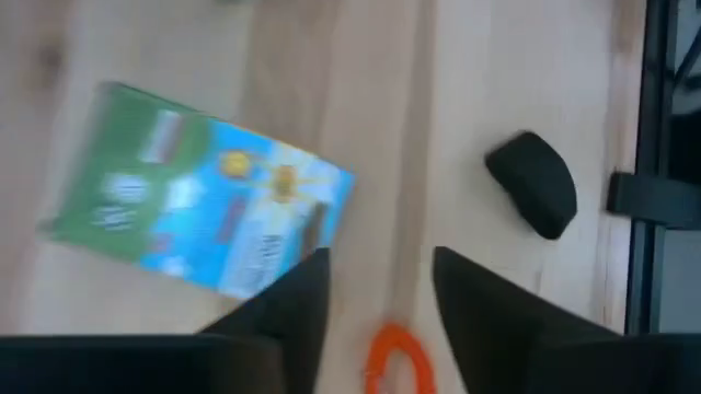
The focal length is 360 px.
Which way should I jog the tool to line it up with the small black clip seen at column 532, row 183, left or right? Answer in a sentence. Horizontally, the small black clip seen at column 532, row 183 is offset from the gripper to the right.
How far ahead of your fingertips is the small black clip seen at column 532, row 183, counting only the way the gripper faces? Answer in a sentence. Projected onto the approach axis, the distance from the fingertips to the small black clip seen at column 532, row 183 comes to 7.7 cm.
